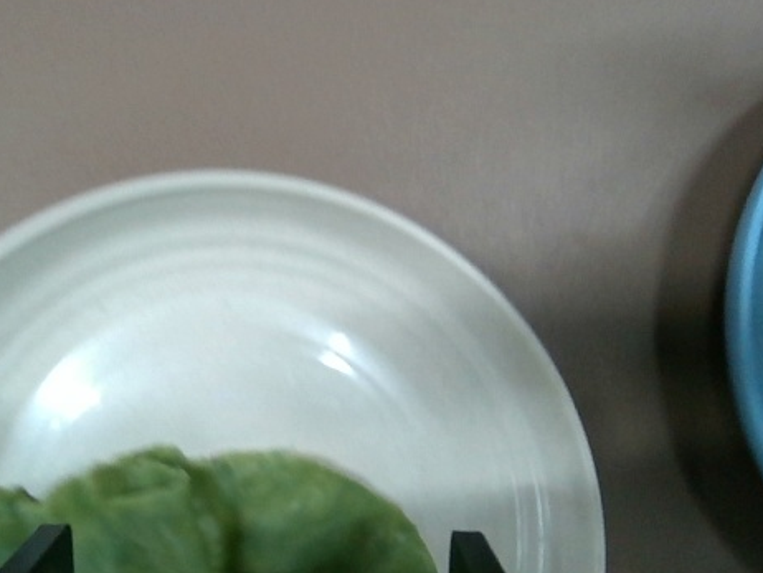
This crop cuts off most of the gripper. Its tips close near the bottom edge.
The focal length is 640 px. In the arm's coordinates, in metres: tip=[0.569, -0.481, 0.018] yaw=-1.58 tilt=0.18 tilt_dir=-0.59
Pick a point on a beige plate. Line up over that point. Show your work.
Beige plate: pixel (199, 298)
Where the gripper would land: (262, 560)
Error right in the picture ≈ -0.016 m
Error up in the picture ≈ 0.070 m
Picture right, in the arm's axes = (cos(yaw), sin(yaw)) = (cos(-1.58), sin(-1.58)) = (-0.009, -1.000)
Picture up, in the arm's axes = (-sin(yaw), cos(yaw)) = (1.000, -0.009)
Move = error right × picture right + error up × picture up = -0.016 × (-0.009, -1.000) + 0.070 × (1.000, -0.009) = (0.070, 0.015) m
Goal = tip + move = (0.569, -0.481) + (0.070, 0.015) = (0.639, -0.466) m
Distance to move = √(0.070² + 0.015²) = 0.072 m
Already lined up (within 0.02 m)? 0.072 ≥ 0.02, so no
